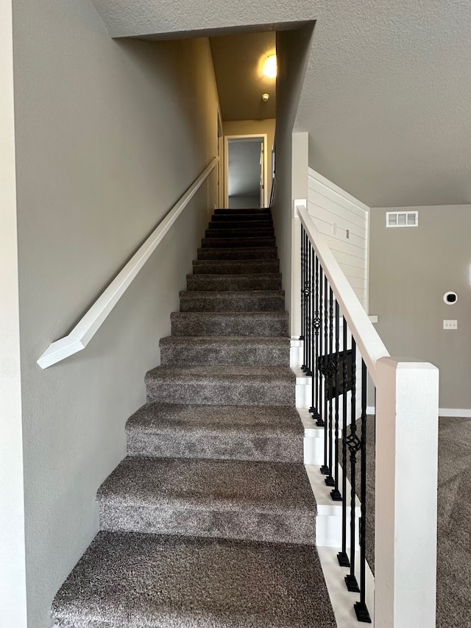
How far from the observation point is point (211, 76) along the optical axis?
15.0 feet

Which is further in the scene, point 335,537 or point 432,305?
point 432,305

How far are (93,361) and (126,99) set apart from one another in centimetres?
136

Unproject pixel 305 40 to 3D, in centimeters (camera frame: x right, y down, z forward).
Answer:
(36, -139, 158)

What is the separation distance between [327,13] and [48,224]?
139cm

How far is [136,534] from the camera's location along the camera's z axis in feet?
4.24

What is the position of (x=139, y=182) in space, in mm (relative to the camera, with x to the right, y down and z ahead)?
(-551, -751, 1792)

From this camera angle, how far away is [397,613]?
689mm

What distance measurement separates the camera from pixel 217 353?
2133mm

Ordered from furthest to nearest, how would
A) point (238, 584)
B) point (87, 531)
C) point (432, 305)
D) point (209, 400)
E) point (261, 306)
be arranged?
point (432, 305) > point (261, 306) > point (209, 400) > point (87, 531) > point (238, 584)

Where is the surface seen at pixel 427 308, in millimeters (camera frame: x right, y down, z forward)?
(2196, -67, 3578)

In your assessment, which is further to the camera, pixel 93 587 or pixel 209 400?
pixel 209 400

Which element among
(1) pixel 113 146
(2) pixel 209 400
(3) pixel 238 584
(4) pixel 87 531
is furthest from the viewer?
(2) pixel 209 400

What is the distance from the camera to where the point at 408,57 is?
149cm

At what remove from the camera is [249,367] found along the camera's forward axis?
2.09 metres

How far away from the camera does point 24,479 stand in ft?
3.16

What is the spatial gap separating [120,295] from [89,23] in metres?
1.13

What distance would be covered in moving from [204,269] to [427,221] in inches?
103

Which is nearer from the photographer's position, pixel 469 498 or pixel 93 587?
pixel 93 587

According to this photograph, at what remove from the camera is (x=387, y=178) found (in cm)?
285

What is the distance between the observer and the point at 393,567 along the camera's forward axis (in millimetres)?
691

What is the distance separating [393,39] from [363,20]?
0.19 meters

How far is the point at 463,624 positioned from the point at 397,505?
3.19ft
